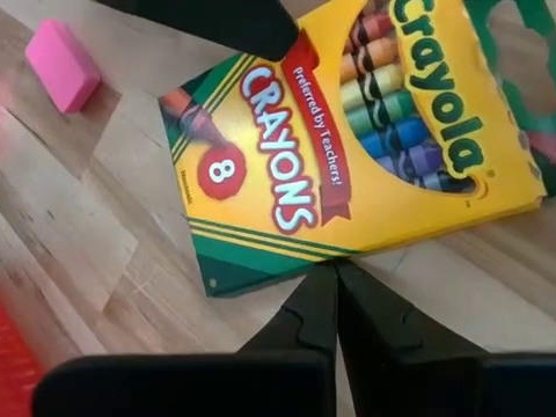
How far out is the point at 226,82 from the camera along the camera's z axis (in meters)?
0.132

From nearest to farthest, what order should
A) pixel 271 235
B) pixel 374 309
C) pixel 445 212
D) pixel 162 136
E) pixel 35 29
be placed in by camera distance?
pixel 374 309 → pixel 445 212 → pixel 271 235 → pixel 162 136 → pixel 35 29

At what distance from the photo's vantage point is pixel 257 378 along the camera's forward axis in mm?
35

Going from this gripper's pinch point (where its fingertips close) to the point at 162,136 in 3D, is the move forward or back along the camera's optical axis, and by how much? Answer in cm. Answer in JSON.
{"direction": "forward", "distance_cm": 4.8}

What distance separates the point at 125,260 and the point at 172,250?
0.025 meters

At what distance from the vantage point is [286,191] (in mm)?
115

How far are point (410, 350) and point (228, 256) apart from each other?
0.245ft

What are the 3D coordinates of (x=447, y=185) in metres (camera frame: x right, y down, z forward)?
(0.044, -0.006, 0.094)

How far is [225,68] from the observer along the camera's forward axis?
13.3 centimetres

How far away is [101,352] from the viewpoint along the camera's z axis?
6.17 inches

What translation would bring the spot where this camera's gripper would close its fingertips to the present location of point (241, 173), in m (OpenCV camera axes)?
(-0.030, -0.030, 0.015)

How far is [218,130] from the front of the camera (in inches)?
5.14

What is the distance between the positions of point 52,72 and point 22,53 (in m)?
0.055

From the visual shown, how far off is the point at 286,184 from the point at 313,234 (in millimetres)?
18

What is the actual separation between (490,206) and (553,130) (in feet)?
0.078

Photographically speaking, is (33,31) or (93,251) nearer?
(93,251)

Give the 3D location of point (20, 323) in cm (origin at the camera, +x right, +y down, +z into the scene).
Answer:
(-12.1, 5.4, 18.5)

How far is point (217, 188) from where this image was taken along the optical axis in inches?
5.01

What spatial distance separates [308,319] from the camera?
69mm

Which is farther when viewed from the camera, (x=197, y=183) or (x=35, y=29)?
(x=35, y=29)

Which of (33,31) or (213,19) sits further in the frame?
(33,31)

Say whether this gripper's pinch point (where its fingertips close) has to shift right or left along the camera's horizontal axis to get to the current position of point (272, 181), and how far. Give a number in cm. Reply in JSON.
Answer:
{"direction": "left", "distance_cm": 2.0}

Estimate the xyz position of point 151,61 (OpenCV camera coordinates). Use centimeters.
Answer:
(-5.4, -6.3, 16.5)

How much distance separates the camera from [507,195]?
0.087 meters

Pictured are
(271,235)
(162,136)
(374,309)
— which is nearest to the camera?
(374,309)

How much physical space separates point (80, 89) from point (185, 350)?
0.400 feet

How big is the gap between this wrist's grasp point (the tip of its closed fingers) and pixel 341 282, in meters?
0.020
